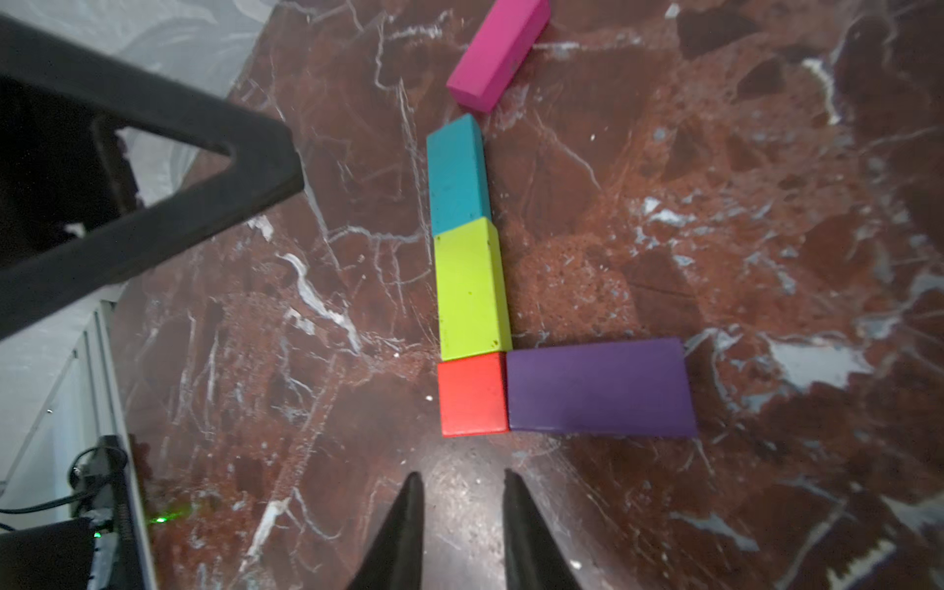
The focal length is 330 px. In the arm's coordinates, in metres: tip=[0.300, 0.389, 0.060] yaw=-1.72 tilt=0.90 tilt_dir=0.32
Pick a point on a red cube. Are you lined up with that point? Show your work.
Red cube: at (473, 406)
Spot straight below the gripper: (522, 463)
Offset right in the picture: about -0.015 m
Offset up in the picture: about 0.020 m
Picture right, in the arm's axes = (cos(yaw), sin(yaw)) = (cos(-1.72), sin(-1.72)) = (-0.149, -0.989)
Picture up, in the arm's axes = (-sin(yaw), cos(yaw)) = (0.989, -0.149)
Move = offset right * picture right + offset up * picture up = -0.015 * (-0.149, -0.989) + 0.020 * (0.989, -0.149) = (0.022, 0.012) m
Target = tip + move = (0.300, 0.389) + (0.022, 0.012) = (0.322, 0.401) m
Length of the move = sqrt(0.022^2 + 0.012^2) = 0.025 m
Lined up (within 0.02 m)? 0.025 >= 0.02, so no
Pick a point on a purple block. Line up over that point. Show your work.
Purple block: at (607, 388)
Spot straight below the gripper: (522, 463)
Offset right in the picture: about 0.038 m
Offset up in the picture: about 0.026 m
Picture right, in the arm's axes = (cos(yaw), sin(yaw)) = (cos(-1.72), sin(-1.72)) = (-0.149, -0.989)
Picture up, in the arm's axes = (-sin(yaw), cos(yaw)) = (0.989, -0.149)
Move = offset right * picture right + offset up * picture up = 0.038 * (-0.149, -0.989) + 0.026 * (0.989, -0.149) = (0.020, -0.041) m
Target = tip + move = (0.300, 0.389) + (0.020, -0.041) = (0.320, 0.348) m
Length of the move = sqrt(0.020^2 + (-0.041)^2) = 0.046 m
Lined up to begin with (within 0.02 m)? 0.046 >= 0.02, so no
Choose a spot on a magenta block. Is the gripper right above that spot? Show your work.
Magenta block: at (483, 72)
Spot straight below the gripper: (522, 463)
Offset right in the picture: about -0.006 m
Offset up in the picture: about 0.181 m
Picture right, in the arm's axes = (cos(yaw), sin(yaw)) = (cos(-1.72), sin(-1.72)) = (-0.149, -0.989)
Picture up, in the arm's axes = (-sin(yaw), cos(yaw)) = (0.989, -0.149)
Move = offset right * picture right + offset up * picture up = -0.006 * (-0.149, -0.989) + 0.181 * (0.989, -0.149) = (0.180, -0.021) m
Target = tip + move = (0.300, 0.389) + (0.180, -0.021) = (0.480, 0.368) m
Length of the move = sqrt(0.180^2 + (-0.021)^2) = 0.181 m
Lined up (within 0.02 m)? 0.181 >= 0.02, so no
